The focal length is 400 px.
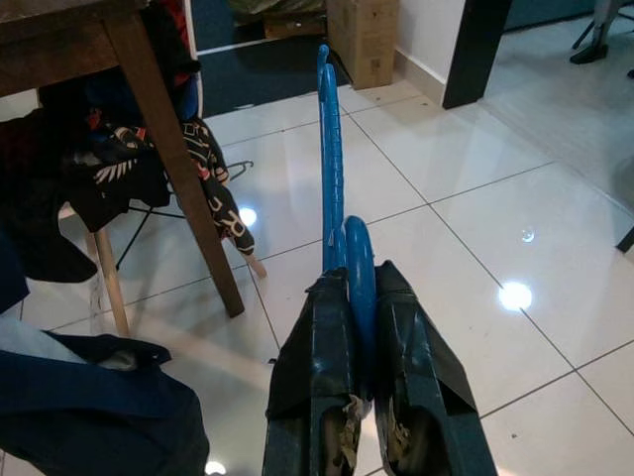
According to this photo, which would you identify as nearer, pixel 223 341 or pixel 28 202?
pixel 28 202

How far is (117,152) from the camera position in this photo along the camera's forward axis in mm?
601

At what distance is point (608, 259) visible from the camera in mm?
1008

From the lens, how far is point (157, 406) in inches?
15.32

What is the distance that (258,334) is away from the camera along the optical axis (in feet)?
2.97

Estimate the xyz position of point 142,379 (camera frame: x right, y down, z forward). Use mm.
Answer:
(-169, 142, 390)

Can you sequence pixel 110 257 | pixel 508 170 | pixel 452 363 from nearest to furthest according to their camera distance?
pixel 452 363, pixel 110 257, pixel 508 170

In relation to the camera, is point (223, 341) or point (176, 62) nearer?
point (176, 62)

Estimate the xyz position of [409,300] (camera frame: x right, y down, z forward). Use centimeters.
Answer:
(1.8, 1.3, 7.8)

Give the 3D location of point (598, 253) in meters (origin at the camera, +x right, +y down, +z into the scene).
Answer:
(0.723, 0.052, 1.020)

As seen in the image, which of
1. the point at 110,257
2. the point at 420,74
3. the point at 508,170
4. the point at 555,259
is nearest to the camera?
the point at 110,257

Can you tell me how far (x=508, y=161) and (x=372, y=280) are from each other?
1.35 meters

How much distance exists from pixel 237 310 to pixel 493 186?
82.4 cm

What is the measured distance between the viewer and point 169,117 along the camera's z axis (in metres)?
0.53

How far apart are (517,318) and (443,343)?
0.97 m

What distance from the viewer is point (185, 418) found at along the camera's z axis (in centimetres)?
42.7

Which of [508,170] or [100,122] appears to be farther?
[508,170]

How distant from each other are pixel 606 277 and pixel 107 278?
1132 mm

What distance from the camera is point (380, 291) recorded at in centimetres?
8.1

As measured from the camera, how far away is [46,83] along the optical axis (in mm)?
432

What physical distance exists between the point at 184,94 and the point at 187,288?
0.54 m

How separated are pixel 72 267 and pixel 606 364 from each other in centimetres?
105.7

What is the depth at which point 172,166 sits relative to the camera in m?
0.58
